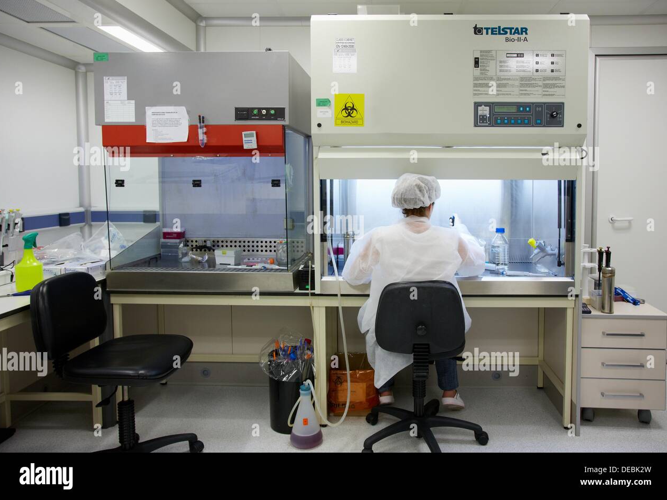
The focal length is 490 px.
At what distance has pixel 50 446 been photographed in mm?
2267

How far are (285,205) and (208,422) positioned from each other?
1164mm

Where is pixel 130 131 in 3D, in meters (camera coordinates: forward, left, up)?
(2.43, 1.00, 0.58)

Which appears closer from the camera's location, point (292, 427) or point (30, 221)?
point (292, 427)

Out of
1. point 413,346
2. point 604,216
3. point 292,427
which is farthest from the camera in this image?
point 604,216

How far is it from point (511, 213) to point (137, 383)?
1.97 m

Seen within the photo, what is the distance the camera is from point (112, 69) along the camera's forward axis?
2.42 meters

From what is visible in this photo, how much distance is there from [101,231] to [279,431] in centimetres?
159

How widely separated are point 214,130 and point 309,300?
3.11 feet

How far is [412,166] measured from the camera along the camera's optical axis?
231 centimetres

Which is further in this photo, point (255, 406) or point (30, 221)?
point (30, 221)

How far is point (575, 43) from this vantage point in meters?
2.22

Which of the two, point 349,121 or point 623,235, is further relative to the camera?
point 623,235

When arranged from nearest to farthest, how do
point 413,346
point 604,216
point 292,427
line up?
point 413,346 → point 292,427 → point 604,216

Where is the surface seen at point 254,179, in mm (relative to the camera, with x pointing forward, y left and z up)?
(2623, 419, 373)

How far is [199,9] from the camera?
3124 mm

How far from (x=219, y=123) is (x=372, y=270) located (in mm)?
1025

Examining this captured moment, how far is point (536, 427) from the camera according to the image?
2.42m

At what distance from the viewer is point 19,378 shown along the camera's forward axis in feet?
8.23

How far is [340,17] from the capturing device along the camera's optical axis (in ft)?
7.32

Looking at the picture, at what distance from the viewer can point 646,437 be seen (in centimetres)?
232

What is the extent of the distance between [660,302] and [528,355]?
117 cm

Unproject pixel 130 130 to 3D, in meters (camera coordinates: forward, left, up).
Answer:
(2.43, 1.00, 0.59)
